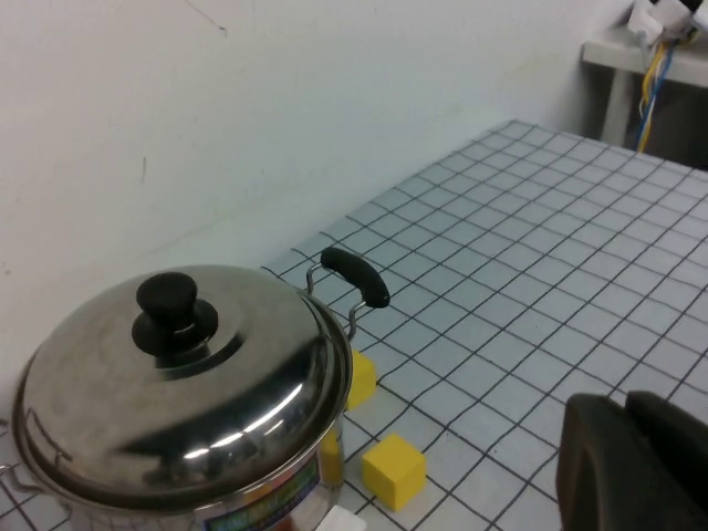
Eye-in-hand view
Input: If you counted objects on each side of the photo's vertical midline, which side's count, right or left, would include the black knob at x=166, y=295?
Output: Left
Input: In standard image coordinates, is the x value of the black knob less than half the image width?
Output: Yes
